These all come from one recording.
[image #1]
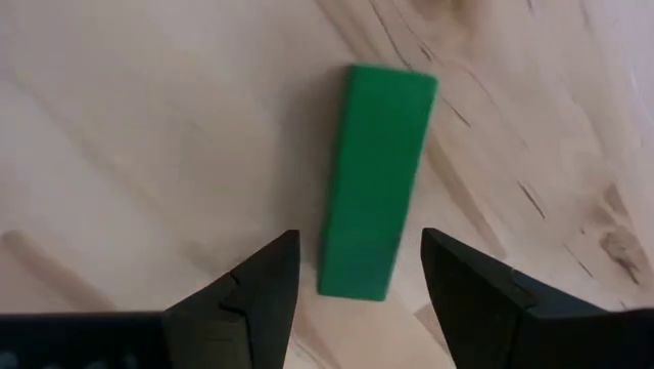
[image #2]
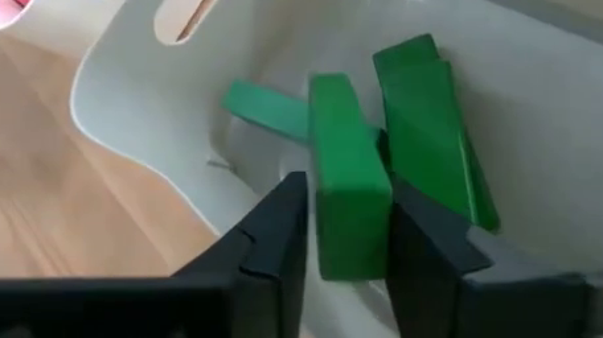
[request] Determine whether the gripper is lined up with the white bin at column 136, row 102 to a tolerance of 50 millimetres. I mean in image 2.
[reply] No.
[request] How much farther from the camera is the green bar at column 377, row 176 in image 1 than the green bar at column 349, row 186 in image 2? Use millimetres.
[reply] 22 millimetres.
